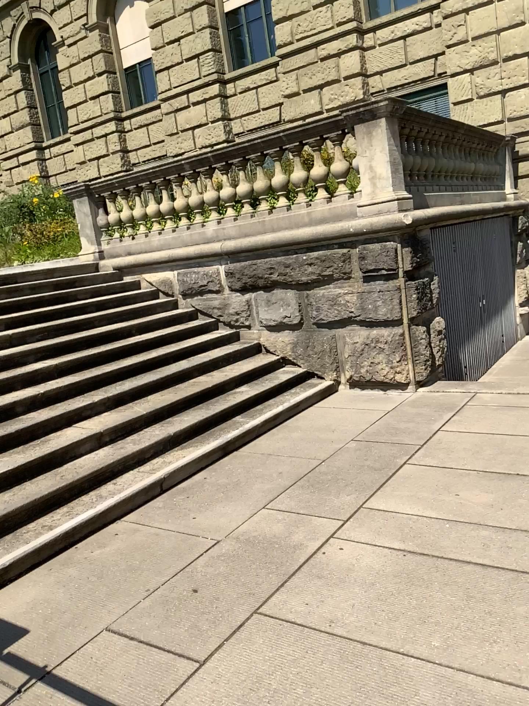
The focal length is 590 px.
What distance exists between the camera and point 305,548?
10.4 feet

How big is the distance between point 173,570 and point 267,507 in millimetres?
827

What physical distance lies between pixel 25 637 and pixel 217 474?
1.95 meters

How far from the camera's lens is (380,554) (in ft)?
9.88

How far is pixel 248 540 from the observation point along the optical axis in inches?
132

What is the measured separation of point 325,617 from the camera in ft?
8.35

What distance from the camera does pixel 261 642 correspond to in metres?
2.44

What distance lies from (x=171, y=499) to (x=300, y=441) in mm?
1358

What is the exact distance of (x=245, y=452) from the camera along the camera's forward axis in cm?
489

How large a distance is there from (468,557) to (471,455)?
4.70 feet

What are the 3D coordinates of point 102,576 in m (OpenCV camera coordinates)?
(-0.87, 1.24, 3.16)

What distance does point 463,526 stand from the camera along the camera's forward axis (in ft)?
10.5

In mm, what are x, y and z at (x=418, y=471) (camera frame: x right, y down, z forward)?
(1065, 864, 4016)

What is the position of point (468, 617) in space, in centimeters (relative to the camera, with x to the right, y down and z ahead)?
(85, 112, 242)

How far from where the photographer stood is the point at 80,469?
168 inches

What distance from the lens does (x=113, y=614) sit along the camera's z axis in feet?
9.18
